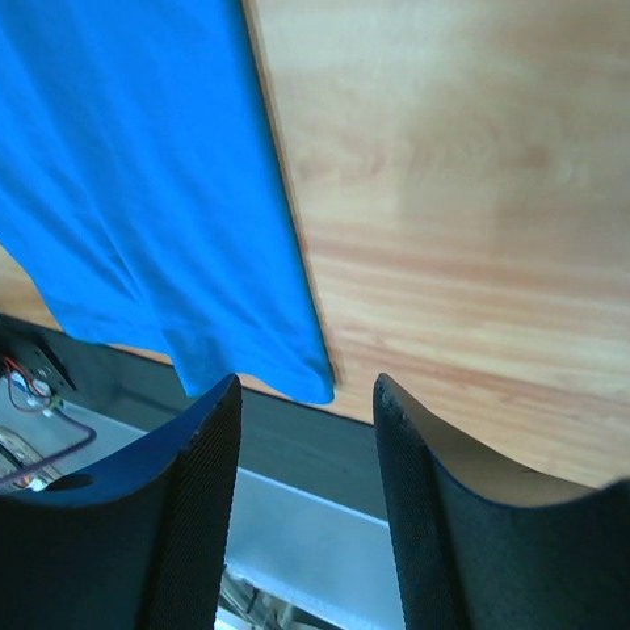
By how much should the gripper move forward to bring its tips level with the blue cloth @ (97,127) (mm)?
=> 110 mm
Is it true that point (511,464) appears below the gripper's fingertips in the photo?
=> yes
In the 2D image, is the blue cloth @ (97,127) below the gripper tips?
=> no
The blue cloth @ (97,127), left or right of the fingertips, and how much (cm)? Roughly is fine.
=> 9 cm to the left
